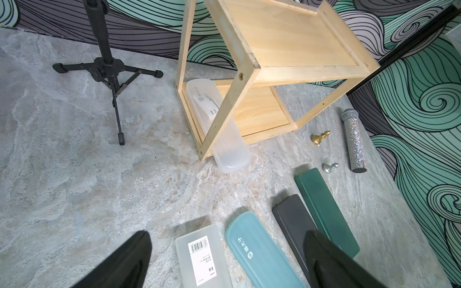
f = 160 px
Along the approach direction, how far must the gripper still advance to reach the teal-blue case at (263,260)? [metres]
0.111 m.
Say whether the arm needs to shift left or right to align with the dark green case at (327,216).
Right.
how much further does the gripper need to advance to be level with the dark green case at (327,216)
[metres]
0.203 m.
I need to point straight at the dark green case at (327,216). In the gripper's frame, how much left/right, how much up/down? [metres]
Right by 0.232 m, down by 0.217 m.
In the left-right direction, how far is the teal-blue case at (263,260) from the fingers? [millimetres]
Right by 65 mm.
